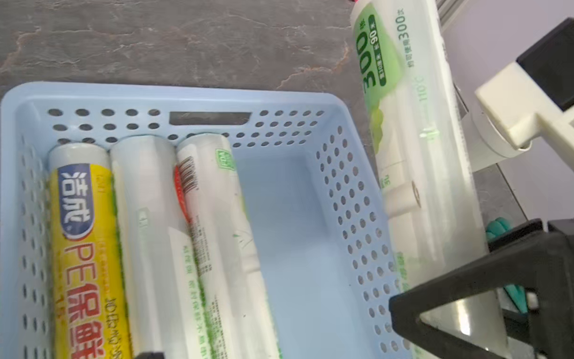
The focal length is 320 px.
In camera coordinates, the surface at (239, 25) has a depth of 429 mm.
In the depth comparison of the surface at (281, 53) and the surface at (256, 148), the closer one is the surface at (256, 148).
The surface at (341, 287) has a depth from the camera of 316 mm.
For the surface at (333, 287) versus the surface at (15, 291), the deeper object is the surface at (333, 287).
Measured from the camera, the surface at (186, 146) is 274 mm away.
